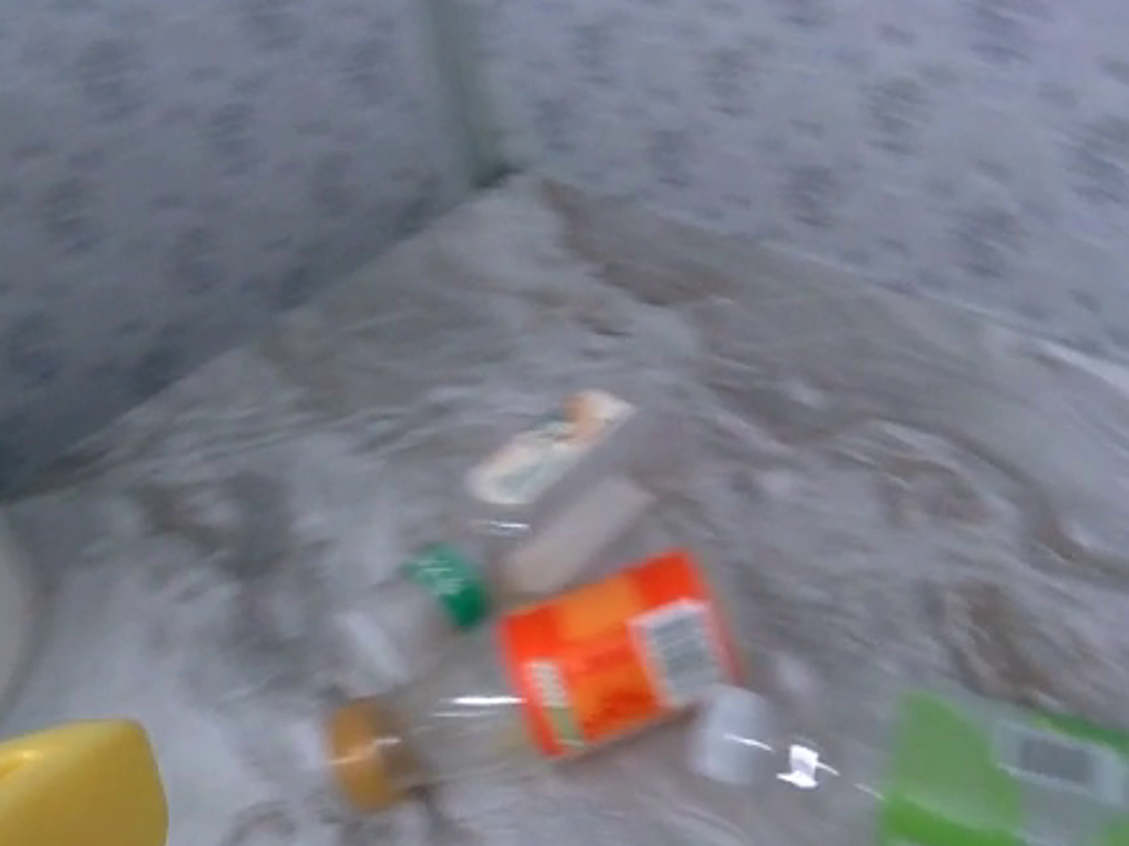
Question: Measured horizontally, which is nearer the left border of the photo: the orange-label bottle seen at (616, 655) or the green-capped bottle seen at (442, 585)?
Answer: the green-capped bottle

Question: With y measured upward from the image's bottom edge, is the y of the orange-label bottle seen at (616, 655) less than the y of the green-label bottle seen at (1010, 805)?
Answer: no

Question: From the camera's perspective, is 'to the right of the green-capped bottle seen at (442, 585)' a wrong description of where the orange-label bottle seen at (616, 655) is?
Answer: no

